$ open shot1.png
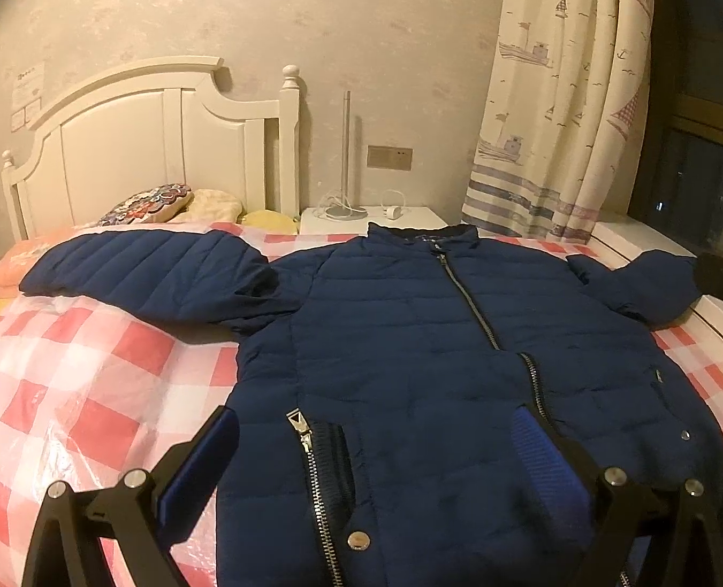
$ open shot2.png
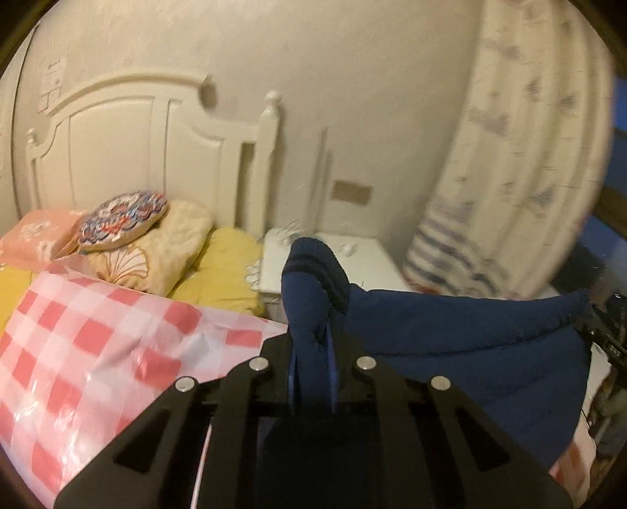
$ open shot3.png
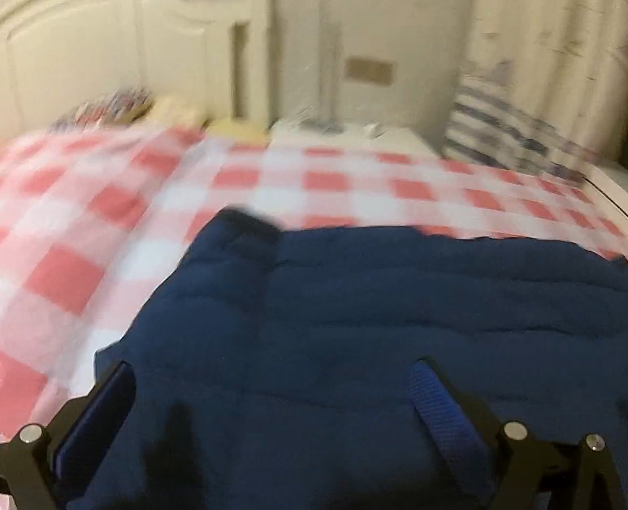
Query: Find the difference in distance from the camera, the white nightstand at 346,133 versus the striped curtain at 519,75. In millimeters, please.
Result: 310 mm
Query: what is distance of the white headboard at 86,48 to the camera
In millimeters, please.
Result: 823 mm
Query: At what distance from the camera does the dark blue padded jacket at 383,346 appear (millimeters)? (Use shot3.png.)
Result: 161 mm
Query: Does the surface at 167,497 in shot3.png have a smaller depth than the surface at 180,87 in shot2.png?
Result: yes
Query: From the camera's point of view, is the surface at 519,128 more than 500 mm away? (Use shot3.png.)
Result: yes
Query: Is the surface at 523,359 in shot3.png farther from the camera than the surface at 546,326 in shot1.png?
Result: no
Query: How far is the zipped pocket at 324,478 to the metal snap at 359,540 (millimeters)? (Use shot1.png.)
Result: 50 mm
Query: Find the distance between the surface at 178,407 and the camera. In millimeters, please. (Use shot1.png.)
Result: 258 mm
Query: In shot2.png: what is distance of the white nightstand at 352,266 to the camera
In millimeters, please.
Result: 886 mm
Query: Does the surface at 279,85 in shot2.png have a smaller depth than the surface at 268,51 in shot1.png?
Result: yes
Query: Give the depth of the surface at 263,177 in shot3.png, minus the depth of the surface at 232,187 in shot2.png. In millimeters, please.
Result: -469 mm
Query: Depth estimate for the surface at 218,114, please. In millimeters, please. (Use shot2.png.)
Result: 762 mm
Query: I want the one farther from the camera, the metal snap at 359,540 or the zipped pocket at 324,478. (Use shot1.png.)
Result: the zipped pocket
